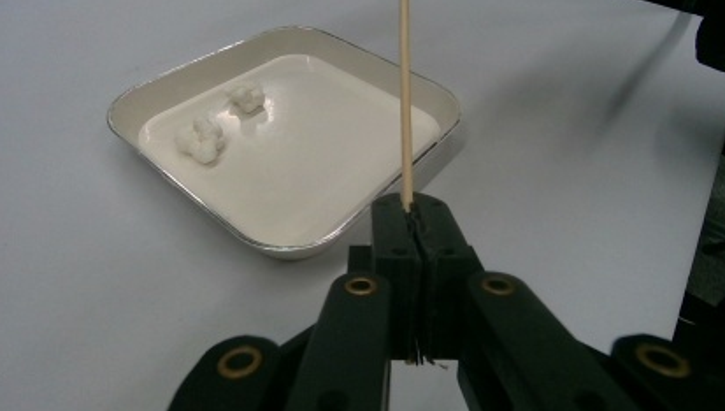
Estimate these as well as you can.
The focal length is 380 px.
Q1. Distance from camera to the spot at [529, 202]: does it exceed 46 cm?
A1. No.

Q2. Distance from camera to the spot at [669, 18]: does it exceed 23 cm?
A2. Yes.

Q3. Distance from camera to the spot at [107, 383]: does it exceed 6 cm?
A3. Yes.

